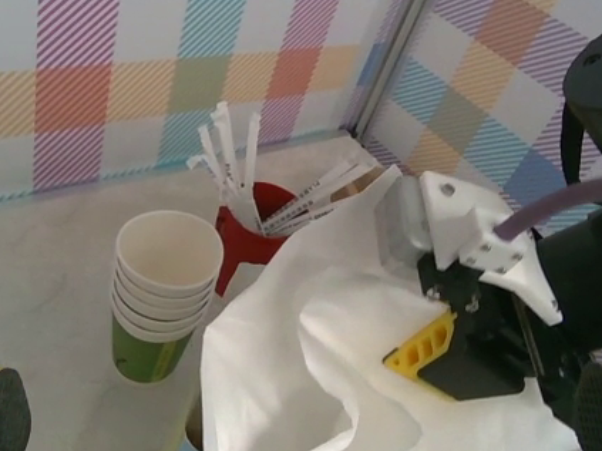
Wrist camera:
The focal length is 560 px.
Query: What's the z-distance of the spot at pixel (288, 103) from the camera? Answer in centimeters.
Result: 91.3
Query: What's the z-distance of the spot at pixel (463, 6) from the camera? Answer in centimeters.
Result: 87.4
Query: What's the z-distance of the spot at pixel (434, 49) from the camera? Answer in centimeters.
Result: 93.4
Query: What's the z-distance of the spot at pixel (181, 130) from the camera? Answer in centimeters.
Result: 79.9
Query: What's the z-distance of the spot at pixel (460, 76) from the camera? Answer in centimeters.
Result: 91.2
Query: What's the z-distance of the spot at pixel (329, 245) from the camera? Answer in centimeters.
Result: 29.5
